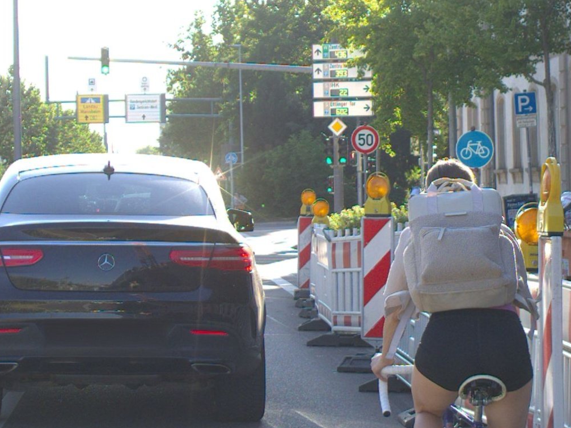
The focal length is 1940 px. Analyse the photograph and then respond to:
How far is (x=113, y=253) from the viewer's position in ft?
36.8

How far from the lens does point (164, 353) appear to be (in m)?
11.2

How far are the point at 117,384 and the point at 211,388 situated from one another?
0.83 metres

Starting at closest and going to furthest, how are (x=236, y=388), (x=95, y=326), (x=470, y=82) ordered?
(x=95, y=326) < (x=236, y=388) < (x=470, y=82)

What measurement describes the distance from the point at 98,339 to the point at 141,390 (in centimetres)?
72

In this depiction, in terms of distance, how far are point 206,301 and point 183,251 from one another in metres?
0.33

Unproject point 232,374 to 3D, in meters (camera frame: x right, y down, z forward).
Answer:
(-0.32, 0.96, 11.70)

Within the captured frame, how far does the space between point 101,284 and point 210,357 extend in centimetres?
76

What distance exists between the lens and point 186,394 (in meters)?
12.2

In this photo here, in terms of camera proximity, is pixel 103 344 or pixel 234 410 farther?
pixel 234 410

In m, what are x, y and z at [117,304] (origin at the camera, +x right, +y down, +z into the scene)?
(-0.98, 0.52, 11.26)

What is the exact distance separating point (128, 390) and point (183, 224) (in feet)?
3.65

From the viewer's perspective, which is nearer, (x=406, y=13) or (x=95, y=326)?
(x=95, y=326)

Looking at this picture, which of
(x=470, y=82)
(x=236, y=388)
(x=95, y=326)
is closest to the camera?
(x=95, y=326)

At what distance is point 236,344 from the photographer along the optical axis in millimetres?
11287

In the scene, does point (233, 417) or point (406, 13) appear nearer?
point (233, 417)

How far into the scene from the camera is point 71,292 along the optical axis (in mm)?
11233

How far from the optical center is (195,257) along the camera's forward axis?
1132 centimetres

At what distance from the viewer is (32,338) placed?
11129 millimetres

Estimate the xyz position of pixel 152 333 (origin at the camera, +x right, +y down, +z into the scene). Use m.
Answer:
(-0.77, 0.69, 11.26)

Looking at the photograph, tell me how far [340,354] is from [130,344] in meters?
7.14

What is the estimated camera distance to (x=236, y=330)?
37.1ft

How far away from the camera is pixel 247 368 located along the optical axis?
11.4 meters
